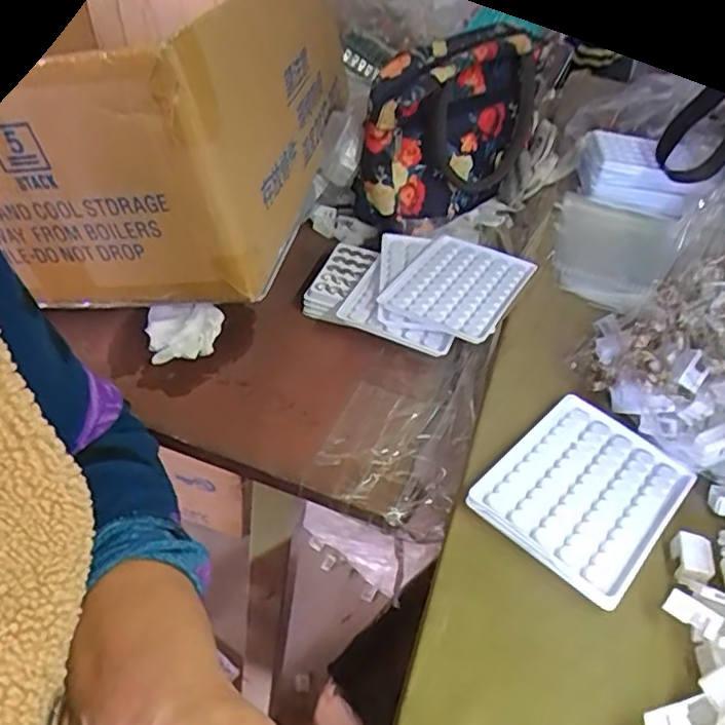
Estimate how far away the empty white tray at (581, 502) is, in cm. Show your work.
Endpoints: (510, 446), (653, 549)
Real span ≈ 10.7 cm
Span in pixels = sqrt((653 - 510)^2 + (549 - 446)^2) = 176 px
Focal length ≈ 650 px
Depth = focal length * real span / span in pixels = 650 * 10.7 / 176 = 39.5 cm
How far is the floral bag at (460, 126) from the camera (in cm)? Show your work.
Endpoints: (454, 34), (453, 218)
Real span ≈ 18.4 cm
Span in pixels = sqrt((454 - 453)^2 + (218 - 34)^2) = 184 px
Depth = focal length * real span / span in pixels = 650 * 18.4 / 184 = 65.0 cm
